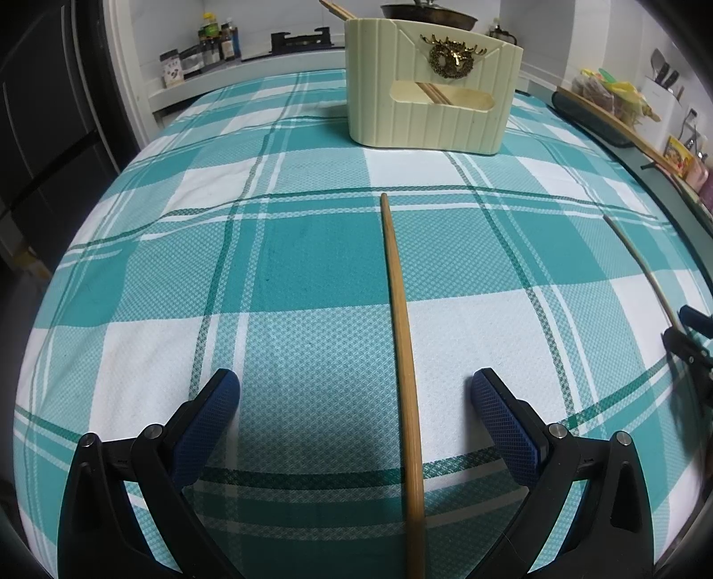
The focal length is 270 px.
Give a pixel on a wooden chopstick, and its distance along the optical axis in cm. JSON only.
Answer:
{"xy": [403, 338], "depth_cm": 11.9}

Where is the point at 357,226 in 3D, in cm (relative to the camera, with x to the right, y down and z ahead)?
(0.2, -4.1, 16.2)

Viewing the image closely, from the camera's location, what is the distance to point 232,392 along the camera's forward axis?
9.9 centimetres

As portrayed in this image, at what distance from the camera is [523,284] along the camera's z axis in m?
0.136

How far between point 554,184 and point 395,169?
170 millimetres

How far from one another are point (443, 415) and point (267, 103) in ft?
1.516

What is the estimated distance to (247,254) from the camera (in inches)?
5.95

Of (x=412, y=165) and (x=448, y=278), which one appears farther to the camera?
(x=412, y=165)

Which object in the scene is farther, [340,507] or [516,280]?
[516,280]

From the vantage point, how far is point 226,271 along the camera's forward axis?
144 millimetres

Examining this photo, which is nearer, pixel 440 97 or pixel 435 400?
pixel 435 400

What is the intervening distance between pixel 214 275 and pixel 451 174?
190 millimetres

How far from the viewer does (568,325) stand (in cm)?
11.9

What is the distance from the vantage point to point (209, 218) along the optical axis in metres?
0.171

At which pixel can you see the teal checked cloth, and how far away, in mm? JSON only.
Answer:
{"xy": [311, 249], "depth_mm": 152}

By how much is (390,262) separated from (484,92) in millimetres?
188

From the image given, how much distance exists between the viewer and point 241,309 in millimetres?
130

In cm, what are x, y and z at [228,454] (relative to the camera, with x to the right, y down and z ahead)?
(-5.1, 6.5, 9.0)

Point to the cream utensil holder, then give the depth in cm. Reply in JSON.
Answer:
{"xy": [430, 84], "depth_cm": 17.2}

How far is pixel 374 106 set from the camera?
0.192 metres
